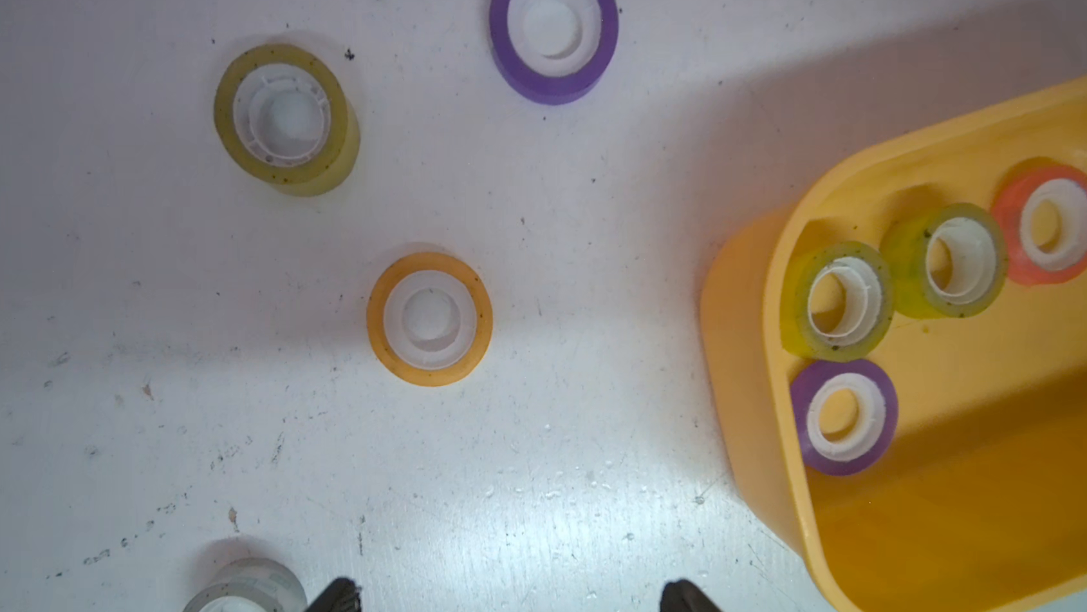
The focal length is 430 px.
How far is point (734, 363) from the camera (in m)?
0.167
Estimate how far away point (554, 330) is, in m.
0.198
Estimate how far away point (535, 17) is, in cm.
18.2
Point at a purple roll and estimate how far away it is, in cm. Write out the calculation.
Position in the image: (551, 19)
Endpoints: (492, 42), (616, 42)
Span in pixels = 616 − 492 = 124 px
True span ≈ 5.2 cm
Depth = focal length × true span / span in pixels = 430 × 5.2 / 124 = 18.0 cm
